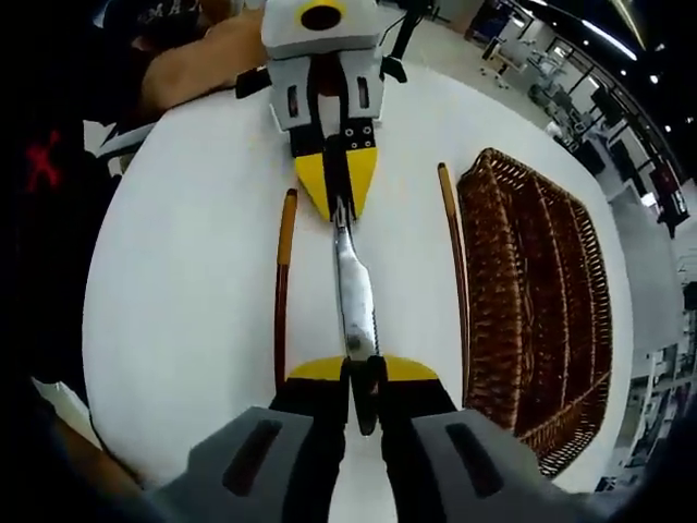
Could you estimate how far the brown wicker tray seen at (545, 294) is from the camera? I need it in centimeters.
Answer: Roughly 16.8 centimeters
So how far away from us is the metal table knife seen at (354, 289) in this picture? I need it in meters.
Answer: Roughly 0.149 meters
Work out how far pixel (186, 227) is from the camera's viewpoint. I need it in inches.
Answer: Roughly 5.7 inches
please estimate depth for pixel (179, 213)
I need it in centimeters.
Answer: Roughly 14.6 centimeters
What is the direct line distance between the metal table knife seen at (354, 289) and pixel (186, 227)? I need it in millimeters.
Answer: Roughly 142 millimeters
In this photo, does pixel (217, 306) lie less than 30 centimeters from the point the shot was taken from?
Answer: Yes
